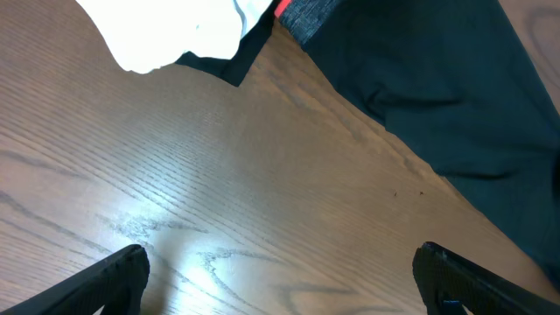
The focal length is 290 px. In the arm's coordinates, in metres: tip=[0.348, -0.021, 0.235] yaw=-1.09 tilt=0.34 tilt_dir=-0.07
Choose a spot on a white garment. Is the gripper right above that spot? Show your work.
White garment: at (152, 30)
Spot straight below the gripper: (243, 152)
Error right in the picture ≈ -0.082 m
Error up in the picture ≈ 0.117 m
Picture right, in the arm's axes = (cos(yaw), sin(yaw)) = (cos(-1.09), sin(-1.09)) = (0.462, -0.887)
Picture up, in the arm's axes = (-sin(yaw), cos(yaw)) = (0.887, 0.462)
Move = error right × picture right + error up × picture up = -0.082 × (0.462, -0.887) + 0.117 × (0.887, 0.462) = (0.066, 0.127) m
New position = tip + move = (0.348, -0.021) + (0.066, 0.127) = (0.414, 0.106) m
Length of the move = √(0.066² + 0.127²) = 0.143 m
Lined up (within 0.02 m)? 0.143 ≥ 0.02, so no
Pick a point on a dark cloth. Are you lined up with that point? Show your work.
Dark cloth: at (424, 60)
Spot straight below the gripper: (243, 152)
Error right in the picture ≈ 0.217 m
Error up in the picture ≈ 0.110 m
Picture right, in the arm's axes = (cos(yaw), sin(yaw)) = (cos(-1.09), sin(-1.09)) = (0.462, -0.887)
Picture up, in the arm's axes = (-sin(yaw), cos(yaw)) = (0.887, 0.462)
Move = error right × picture right + error up × picture up = 0.217 × (0.462, -0.887) + 0.110 × (0.887, 0.462) = (0.198, -0.142) m
New position = tip + move = (0.348, -0.021) + (0.198, -0.142) = (0.546, -0.163) m
Length of the move = √(0.198² + (-0.142)²) = 0.244 m
Lined up (within 0.02 m)? 0.244 ≥ 0.02, so no
